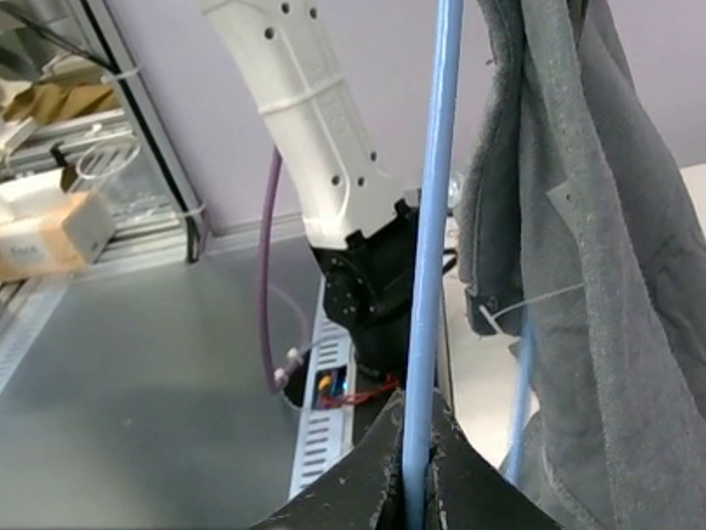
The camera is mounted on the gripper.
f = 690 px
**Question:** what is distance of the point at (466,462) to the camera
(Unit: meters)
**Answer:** Looking through the camera, the point at (466,462) is about 0.100 meters away.

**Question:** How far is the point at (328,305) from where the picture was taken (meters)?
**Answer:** Along the camera's viewing axis, the point at (328,305) is 0.544 meters out.

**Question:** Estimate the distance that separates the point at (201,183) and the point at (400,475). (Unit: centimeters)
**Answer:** The real-world distance between the point at (201,183) and the point at (400,475) is approximately 79.1 centimeters.

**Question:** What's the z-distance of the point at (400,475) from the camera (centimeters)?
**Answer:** The point at (400,475) lies at roughly 9.9 centimeters from the camera.

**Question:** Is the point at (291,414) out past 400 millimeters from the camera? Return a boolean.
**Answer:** True

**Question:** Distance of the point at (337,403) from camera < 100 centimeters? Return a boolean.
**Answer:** True

